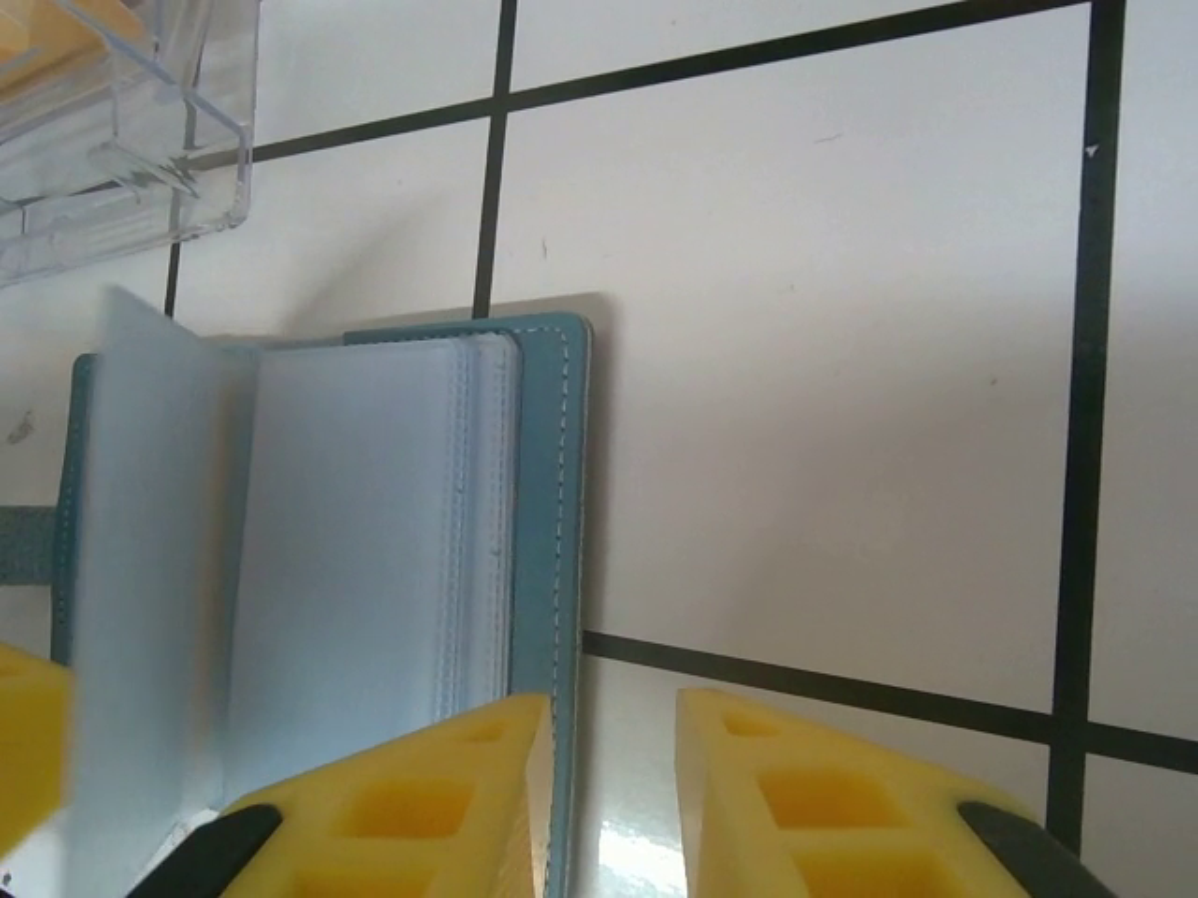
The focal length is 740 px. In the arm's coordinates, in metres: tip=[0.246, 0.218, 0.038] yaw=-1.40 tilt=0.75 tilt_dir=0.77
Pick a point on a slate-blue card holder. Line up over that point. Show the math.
Slate-blue card holder: at (553, 487)
Going straight down, the gripper lands at: (695, 693)
Error right in the image ≈ -0.019 m
Error up in the image ≈ 0.033 m
Image right, in the arm's axes = (cos(yaw), sin(yaw)) = (cos(-1.40), sin(-1.40)) = (0.170, -0.985)
Image up, in the arm's axes = (-sin(yaw), cos(yaw)) = (0.985, 0.170)
Move = error right × image right + error up × image up = -0.019 × (0.170, -0.985) + 0.033 × (0.985, 0.170) = (0.029, 0.024) m
Target = tip + move = (0.246, 0.218) + (0.029, 0.024) = (0.275, 0.242) m
Distance to move = √(0.029² + 0.024²) = 0.038 m
Lined up already (within 0.02 m)? 0.038 ≥ 0.02, so no
